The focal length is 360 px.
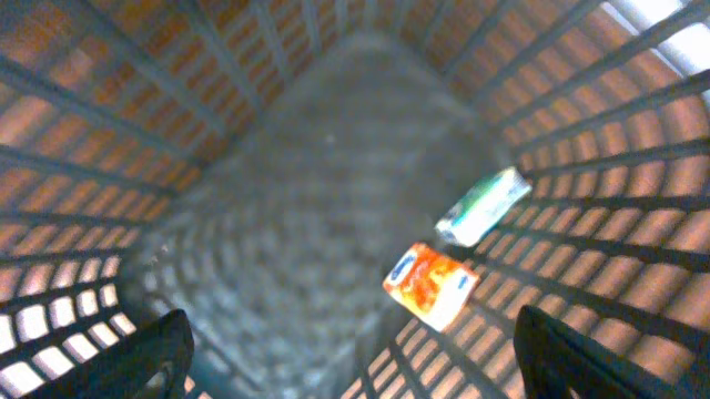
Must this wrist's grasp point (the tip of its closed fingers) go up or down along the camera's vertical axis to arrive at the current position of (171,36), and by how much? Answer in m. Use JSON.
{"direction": "up", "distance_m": 0.114}

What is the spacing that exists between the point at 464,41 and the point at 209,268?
0.975 feet

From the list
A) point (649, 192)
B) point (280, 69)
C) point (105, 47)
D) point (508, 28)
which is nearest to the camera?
point (105, 47)

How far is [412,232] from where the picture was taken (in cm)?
34.7

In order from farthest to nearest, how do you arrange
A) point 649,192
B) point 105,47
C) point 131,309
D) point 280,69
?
1. point 131,309
2. point 280,69
3. point 649,192
4. point 105,47

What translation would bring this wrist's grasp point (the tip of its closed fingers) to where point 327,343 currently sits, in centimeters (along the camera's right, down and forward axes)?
(-2.6, 10.1, 24.2)

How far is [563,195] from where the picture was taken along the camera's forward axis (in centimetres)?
27.9

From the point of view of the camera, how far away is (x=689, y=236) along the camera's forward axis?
0.172m

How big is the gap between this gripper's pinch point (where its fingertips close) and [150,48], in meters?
0.161

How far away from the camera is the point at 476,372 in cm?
21.7

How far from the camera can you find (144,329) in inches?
3.08

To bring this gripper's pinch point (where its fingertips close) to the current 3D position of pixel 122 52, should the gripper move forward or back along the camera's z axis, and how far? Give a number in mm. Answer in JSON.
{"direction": "forward", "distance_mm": 64}

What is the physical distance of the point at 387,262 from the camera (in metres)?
0.344

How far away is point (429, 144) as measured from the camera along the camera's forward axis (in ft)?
1.150

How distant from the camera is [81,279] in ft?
0.924

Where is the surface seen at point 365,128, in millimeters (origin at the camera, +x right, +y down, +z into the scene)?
(9, -69, 348)

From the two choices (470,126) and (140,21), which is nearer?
(140,21)

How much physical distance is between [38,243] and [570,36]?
0.338 m

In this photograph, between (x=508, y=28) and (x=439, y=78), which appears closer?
(x=508, y=28)

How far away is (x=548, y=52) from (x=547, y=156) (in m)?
0.098

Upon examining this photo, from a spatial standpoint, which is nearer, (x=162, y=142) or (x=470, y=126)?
(x=162, y=142)

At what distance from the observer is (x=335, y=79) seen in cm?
34.7

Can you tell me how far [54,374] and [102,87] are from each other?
0.723ft

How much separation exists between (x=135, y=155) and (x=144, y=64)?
6.9 centimetres

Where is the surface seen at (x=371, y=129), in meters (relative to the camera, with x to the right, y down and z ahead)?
(0.014, -0.068, 0.348)

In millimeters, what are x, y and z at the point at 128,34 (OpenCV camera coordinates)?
(-99, -72, 155)

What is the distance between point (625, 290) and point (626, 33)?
135 mm
